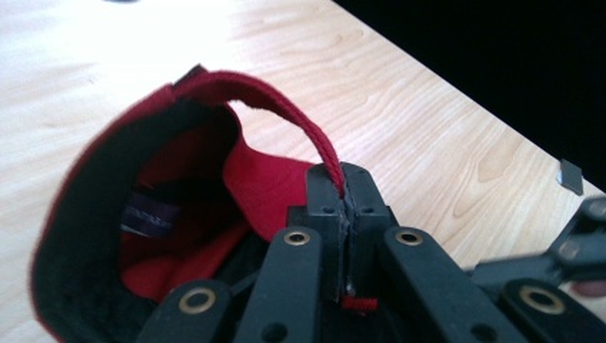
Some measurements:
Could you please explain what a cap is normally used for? A cap is normally worn on the head, often to shade it from the sun.
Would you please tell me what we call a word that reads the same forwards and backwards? A palindrome.
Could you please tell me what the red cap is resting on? The red cap is resting on a light wood-grain surface.
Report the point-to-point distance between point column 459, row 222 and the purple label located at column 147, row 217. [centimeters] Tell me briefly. It comes to 21.7 centimeters.
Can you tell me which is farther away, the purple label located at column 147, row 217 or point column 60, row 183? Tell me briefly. Point column 60, row 183 is further.
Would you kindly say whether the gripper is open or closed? The gripper is closed, with its fingers pinching a strap.
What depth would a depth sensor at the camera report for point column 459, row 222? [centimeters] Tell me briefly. Close to 24.0 centimeters.
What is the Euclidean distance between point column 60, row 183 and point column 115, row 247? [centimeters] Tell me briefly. 8.5 centimeters
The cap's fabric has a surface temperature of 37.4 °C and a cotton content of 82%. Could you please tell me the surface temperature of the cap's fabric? The surface temperature of the cap's fabric is 37.4 °C.
